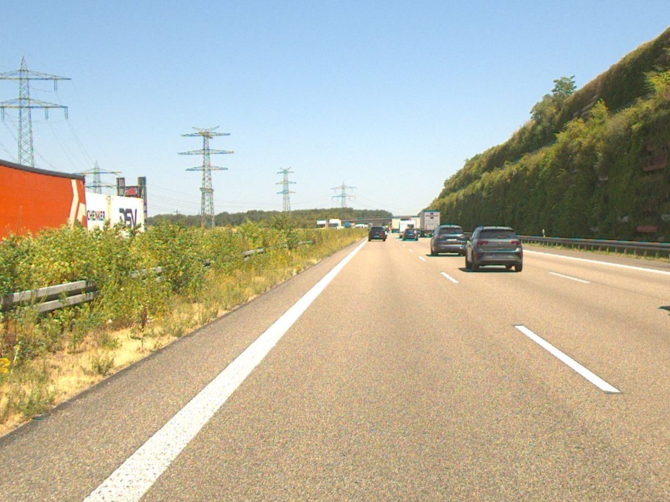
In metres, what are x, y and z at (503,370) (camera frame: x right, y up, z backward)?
(1.82, -1.23, -10.01)

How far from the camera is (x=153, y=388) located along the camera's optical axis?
357 inches

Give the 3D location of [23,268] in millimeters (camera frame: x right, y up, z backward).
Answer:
(-3848, -210, -11904)

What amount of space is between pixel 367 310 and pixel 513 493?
39.4 ft

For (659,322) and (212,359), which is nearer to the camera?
(212,359)

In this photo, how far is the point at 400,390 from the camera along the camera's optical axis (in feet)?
29.3

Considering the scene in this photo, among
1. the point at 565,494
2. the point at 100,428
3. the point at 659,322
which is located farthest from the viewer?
the point at 659,322

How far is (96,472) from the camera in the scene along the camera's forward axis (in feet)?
19.4

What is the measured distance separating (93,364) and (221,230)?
52.2ft

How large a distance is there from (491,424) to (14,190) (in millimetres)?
27673

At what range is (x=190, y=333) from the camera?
13.5m

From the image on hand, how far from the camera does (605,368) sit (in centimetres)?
1008

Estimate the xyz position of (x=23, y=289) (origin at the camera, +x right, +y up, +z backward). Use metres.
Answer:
(-3.84, -0.45, -11.87)

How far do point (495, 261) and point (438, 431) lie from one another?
2472cm

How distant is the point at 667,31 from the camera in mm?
75318

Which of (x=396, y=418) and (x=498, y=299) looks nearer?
(x=396, y=418)

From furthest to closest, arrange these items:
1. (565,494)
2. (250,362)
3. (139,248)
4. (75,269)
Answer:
(139,248), (75,269), (250,362), (565,494)

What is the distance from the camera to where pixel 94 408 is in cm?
808

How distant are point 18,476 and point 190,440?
1275mm

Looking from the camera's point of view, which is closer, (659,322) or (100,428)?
(100,428)

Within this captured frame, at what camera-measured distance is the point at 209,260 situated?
2308 centimetres

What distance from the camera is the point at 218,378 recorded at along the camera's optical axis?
9.57 m

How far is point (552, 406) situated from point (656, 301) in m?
11.7
